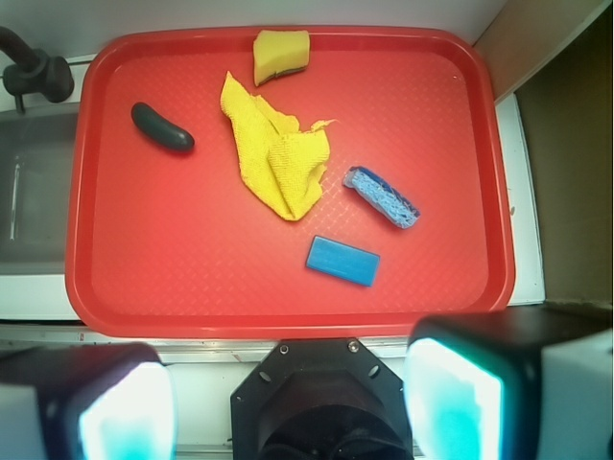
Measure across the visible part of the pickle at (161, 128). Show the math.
Actual span ~ 2.2 cm
Endpoints: (153, 141), (167, 121)
Apparent span = sqrt((167 - 153)**2 + (141 - 121)**2) = 24 px
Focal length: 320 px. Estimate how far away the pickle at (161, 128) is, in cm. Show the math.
Depth = focal length * actual span / apparent span = 320 * 2.2 / 24 = 29.3 cm
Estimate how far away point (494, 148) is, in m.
0.280
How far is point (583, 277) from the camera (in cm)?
25.1
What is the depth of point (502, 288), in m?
0.268
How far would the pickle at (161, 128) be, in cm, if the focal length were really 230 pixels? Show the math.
Depth = focal length * actual span / apparent span = 230 * 2.2 / 24 = 21.1 cm
